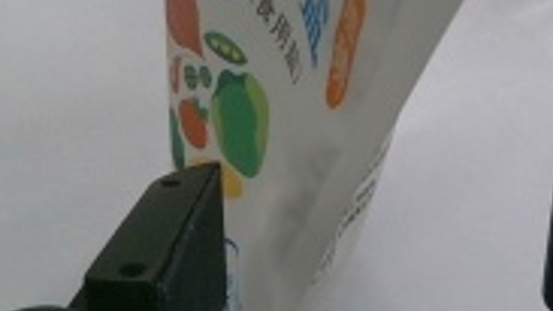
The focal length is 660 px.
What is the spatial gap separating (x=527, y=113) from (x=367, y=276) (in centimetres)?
9.4

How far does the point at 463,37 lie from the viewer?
25.0 cm

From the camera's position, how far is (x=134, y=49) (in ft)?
0.720

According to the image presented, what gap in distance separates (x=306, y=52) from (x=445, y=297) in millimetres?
114

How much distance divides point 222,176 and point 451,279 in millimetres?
99

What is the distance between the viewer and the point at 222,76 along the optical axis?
0.393 feet

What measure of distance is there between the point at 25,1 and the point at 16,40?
0.018 m

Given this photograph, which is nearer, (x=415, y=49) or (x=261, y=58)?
(x=415, y=49)

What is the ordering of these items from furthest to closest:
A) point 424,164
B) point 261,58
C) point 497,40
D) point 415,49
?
1. point 497,40
2. point 424,164
3. point 261,58
4. point 415,49

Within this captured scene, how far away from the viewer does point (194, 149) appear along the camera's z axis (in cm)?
13.5

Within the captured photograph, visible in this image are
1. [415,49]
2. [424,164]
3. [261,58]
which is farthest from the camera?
[424,164]

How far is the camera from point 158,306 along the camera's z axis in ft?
0.237

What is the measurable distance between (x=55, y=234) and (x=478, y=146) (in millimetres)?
136

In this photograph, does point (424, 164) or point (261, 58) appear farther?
point (424, 164)

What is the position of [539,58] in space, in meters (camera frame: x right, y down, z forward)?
(0.102, -0.037, 0.250)

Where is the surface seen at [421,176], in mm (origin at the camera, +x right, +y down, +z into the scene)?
(47, 7, 208)

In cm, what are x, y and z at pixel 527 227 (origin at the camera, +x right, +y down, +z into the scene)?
(8.0, 2.3, 20.3)

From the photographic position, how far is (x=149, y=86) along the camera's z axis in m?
0.212

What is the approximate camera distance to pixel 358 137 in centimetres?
7.8

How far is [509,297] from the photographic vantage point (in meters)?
0.187

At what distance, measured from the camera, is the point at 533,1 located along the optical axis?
27.0 cm

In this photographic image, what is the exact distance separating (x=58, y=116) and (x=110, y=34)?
37mm
